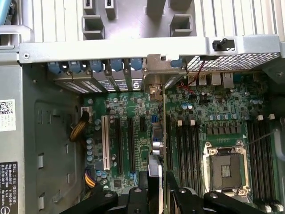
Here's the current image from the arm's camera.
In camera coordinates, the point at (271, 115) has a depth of 28.5 centimeters.
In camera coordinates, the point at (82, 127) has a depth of 22.7 centimeters.
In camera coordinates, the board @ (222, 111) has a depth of 30.1 centimeters.
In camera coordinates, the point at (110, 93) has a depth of 29.8 centimeters.
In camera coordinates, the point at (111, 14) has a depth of 31.0 centimeters.
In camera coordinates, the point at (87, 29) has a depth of 29.6 centimeters.
